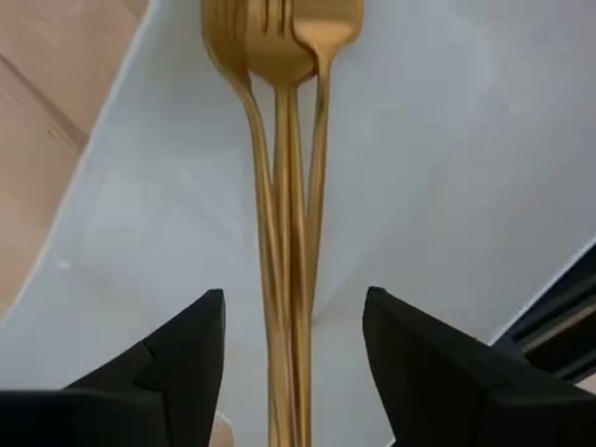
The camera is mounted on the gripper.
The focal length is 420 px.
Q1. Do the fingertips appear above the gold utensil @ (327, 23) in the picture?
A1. no

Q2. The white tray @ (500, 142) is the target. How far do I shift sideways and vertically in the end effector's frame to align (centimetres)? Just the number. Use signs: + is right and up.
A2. (+10.2, +2.7)

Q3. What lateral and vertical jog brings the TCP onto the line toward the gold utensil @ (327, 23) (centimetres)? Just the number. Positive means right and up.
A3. (+1.1, +7.1)

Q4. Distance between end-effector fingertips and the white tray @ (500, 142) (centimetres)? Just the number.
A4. 14.6

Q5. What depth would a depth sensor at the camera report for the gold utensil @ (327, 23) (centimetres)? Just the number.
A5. 13.1

